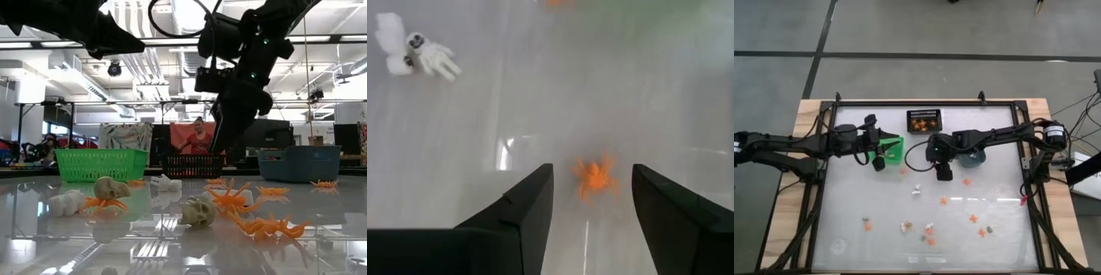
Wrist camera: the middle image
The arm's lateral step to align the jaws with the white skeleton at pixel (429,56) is 3.8 inches left.
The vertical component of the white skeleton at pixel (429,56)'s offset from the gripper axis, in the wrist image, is 1.9 inches up.
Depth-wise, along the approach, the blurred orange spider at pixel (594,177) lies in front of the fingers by 1.7 inches.
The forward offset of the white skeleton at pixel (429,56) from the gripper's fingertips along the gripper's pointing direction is 2.3 inches.
